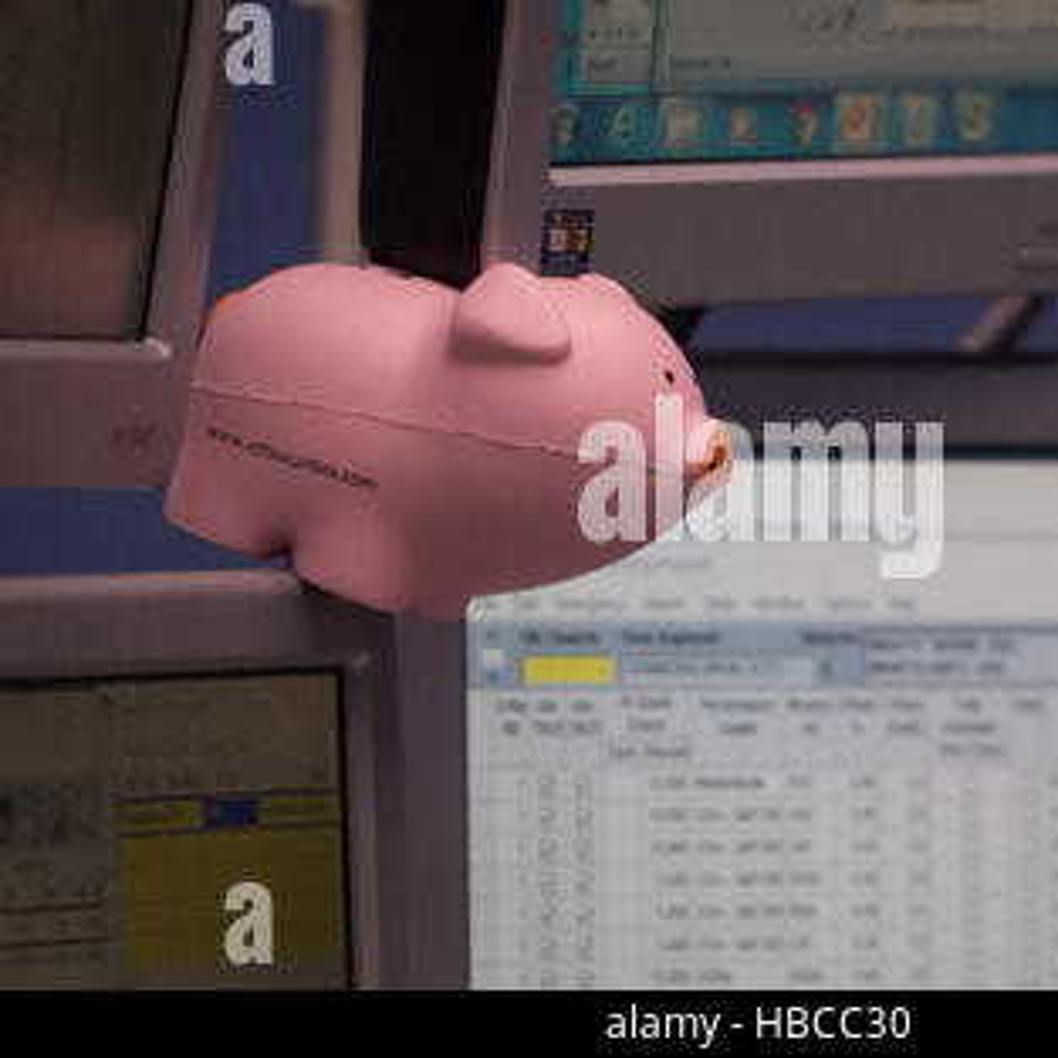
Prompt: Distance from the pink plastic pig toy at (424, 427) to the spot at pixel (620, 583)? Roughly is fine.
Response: 0.11 m.

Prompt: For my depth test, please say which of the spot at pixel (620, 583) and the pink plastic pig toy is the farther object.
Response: The spot at pixel (620, 583).

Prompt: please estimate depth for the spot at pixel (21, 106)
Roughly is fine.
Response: 0.51 m.

